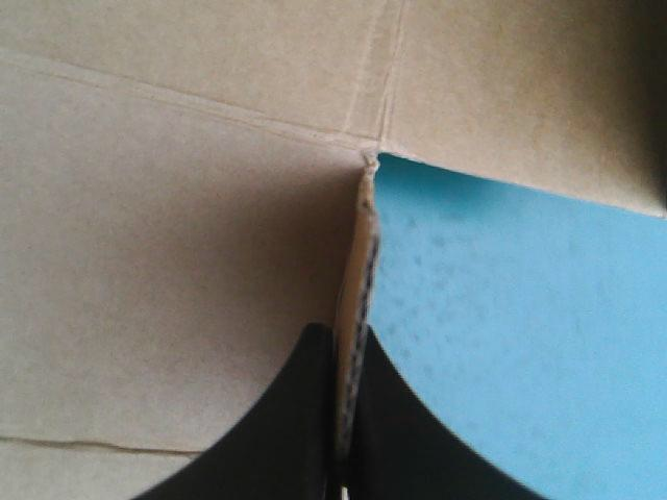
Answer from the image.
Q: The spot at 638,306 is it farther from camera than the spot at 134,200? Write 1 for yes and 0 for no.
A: 1
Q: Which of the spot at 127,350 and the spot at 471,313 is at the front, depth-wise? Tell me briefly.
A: The spot at 127,350, by the look of it.
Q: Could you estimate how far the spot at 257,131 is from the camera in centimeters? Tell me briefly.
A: Looks like 18.0 cm.
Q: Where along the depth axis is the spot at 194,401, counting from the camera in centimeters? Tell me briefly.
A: 17.6 cm, roughly.
